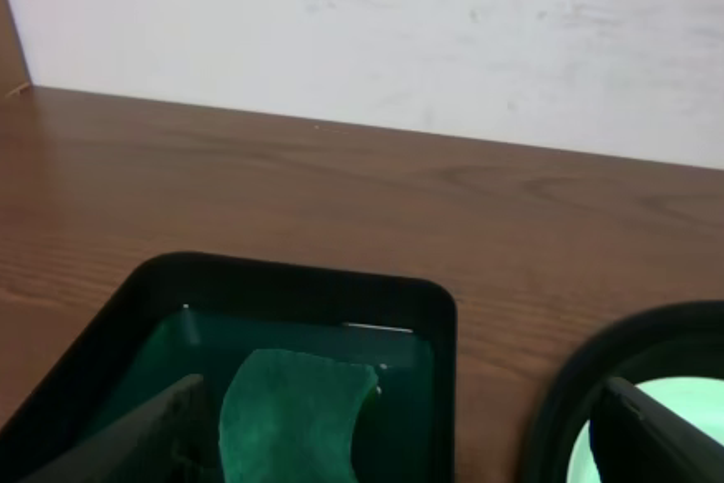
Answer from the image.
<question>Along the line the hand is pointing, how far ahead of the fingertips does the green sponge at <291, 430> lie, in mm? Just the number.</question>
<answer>102</answer>
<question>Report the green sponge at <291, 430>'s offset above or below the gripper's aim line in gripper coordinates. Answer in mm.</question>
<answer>down 119</answer>
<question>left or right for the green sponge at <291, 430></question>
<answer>left</answer>
